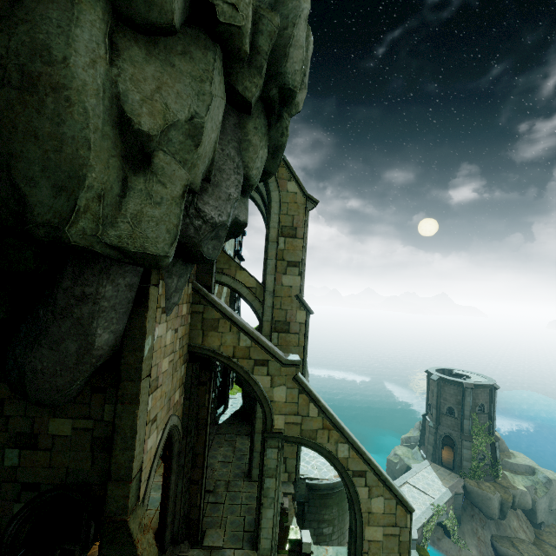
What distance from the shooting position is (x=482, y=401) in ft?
100

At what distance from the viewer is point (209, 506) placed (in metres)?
13.0

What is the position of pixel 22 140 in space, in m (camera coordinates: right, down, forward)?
(-4.50, -2.42, 4.89)

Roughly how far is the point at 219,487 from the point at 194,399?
6685 millimetres

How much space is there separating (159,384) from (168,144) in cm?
648

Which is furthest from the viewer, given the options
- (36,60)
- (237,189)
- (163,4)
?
(237,189)

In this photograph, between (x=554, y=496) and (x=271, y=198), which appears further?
(x=554, y=496)

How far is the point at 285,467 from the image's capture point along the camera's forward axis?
1515 cm

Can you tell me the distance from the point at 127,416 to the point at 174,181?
5.86m

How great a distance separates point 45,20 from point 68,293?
484 centimetres

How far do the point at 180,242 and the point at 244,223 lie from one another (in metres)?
2.64

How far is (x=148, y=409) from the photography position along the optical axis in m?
7.43

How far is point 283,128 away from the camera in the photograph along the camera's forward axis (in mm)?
9547

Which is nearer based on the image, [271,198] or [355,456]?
[355,456]

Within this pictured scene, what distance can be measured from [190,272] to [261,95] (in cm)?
642

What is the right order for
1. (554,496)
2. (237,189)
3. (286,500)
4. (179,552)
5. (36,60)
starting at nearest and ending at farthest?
1. (36,60)
2. (237,189)
3. (179,552)
4. (286,500)
5. (554,496)

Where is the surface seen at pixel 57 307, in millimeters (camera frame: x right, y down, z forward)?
(-4750, 628, 5996)

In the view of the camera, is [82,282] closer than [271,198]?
Yes

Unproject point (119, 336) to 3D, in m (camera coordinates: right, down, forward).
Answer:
(-3.97, 1.47, 6.95)

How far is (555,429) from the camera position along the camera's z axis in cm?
6581

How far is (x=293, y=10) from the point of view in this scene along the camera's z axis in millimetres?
8438

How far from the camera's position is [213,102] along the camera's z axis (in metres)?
6.67

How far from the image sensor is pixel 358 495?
11.1 metres
